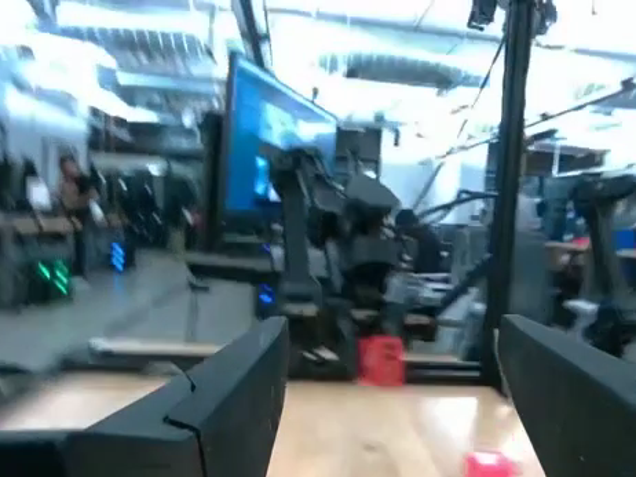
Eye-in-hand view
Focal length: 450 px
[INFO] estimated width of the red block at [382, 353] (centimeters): 4
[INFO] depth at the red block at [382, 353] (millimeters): 409
